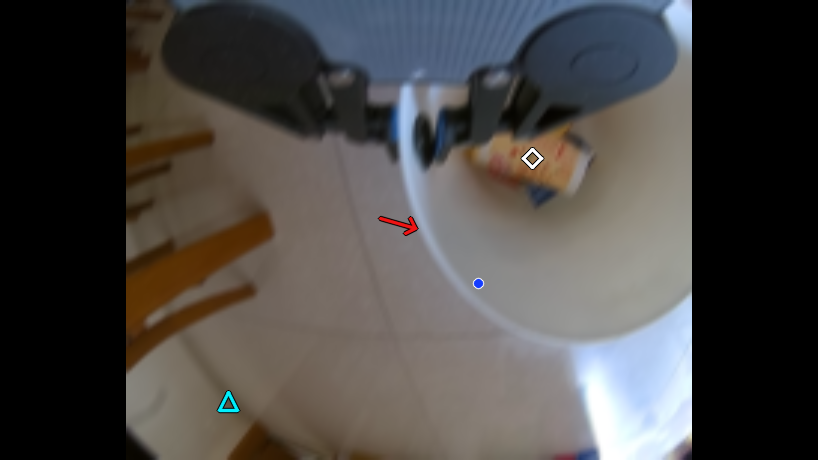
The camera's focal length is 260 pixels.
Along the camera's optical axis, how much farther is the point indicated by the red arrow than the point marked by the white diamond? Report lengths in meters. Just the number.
0.167
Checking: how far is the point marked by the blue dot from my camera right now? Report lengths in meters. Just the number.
0.133
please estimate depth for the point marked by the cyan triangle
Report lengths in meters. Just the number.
1.142
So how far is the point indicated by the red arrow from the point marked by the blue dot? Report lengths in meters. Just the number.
0.280
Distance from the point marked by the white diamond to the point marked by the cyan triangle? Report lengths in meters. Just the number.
2.169
